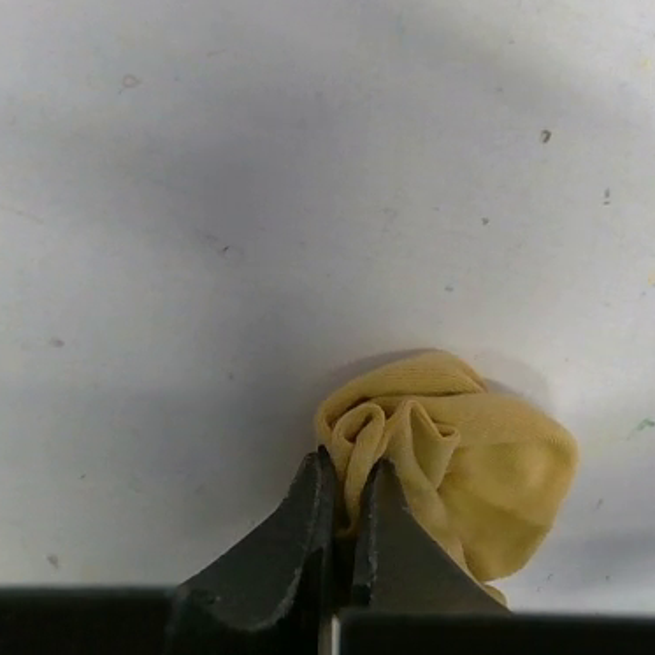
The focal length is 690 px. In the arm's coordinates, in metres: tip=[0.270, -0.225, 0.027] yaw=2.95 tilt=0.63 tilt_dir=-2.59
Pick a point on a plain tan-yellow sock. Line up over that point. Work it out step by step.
Plain tan-yellow sock: pixel (483, 464)
Spot straight below the gripper: (324, 433)
Offset right in the image ~ 0.034 m
Offset up in the image ~ -0.009 m
Image right, in the arm's axes = (cos(yaw), sin(yaw)) = (cos(2.95), sin(2.95)) = (-0.982, 0.190)
Image up, in the arm's axes = (-sin(yaw), cos(yaw)) = (-0.190, -0.982)
Move = offset right * image right + offset up * image up = 0.034 * (-0.982, 0.190) + (-0.009) * (-0.190, -0.982) = (-0.032, 0.015) m
New position = tip + move = (0.270, -0.225) + (-0.032, 0.015) = (0.238, -0.210) m
Length of the move = sqrt((-0.032)**2 + 0.015**2) = 0.035 m
Lined up already (within 0.02 m)? 0.035 >= 0.02, so no
